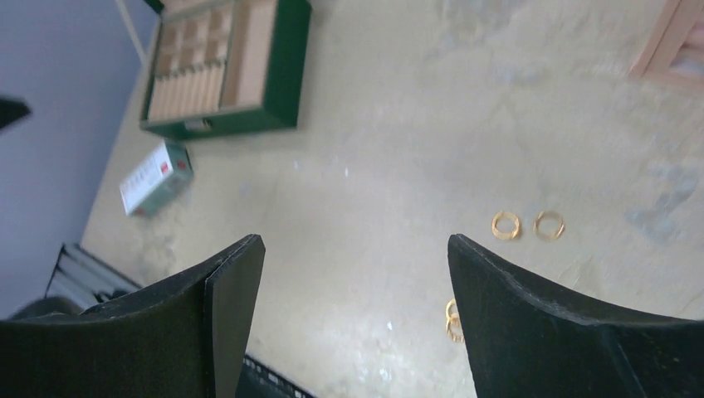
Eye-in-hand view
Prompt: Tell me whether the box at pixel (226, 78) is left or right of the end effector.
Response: left

